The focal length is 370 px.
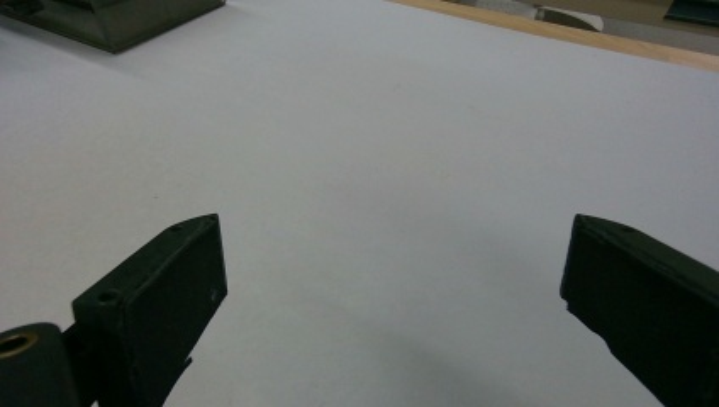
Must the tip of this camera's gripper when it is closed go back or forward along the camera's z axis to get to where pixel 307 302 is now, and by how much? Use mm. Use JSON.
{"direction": "forward", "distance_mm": 41}

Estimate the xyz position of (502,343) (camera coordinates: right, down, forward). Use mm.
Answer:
(56, 54, 142)

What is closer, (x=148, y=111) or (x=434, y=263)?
(x=434, y=263)

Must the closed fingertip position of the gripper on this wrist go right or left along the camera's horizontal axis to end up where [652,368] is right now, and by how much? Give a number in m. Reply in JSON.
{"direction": "right", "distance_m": 0.045}

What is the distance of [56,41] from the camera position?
318 millimetres

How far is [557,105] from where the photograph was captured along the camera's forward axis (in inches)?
10.01

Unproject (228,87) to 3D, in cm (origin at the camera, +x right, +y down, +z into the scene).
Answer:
(-9.6, -8.5, 26.9)

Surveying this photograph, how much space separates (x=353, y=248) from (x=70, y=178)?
163mm

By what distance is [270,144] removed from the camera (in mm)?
224

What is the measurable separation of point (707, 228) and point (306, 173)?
20.5cm

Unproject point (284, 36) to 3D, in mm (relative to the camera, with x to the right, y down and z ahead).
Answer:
(-67, -149, 327)

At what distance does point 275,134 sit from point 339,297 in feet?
0.393

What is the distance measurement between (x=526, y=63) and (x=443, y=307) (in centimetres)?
23.5

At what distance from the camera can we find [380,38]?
327 mm

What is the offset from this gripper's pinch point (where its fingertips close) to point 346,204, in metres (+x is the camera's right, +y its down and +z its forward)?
(-0.015, -0.006, 0.079)

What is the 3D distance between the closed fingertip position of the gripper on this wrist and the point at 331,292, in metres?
0.058

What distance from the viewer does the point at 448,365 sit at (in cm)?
13.6

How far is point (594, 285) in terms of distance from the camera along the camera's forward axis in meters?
0.079

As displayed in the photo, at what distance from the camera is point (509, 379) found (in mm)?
133

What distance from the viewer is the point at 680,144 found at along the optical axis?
0.741 feet

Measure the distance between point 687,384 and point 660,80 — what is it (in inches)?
12.00

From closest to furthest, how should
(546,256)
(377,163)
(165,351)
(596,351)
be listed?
(165,351) → (596,351) → (546,256) → (377,163)

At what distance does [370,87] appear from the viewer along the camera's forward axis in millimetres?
269

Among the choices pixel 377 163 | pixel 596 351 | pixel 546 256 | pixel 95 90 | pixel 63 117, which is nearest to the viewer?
pixel 596 351

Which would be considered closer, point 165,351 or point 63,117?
point 165,351

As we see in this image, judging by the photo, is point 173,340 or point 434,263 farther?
point 434,263

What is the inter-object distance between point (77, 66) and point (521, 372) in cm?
36.2
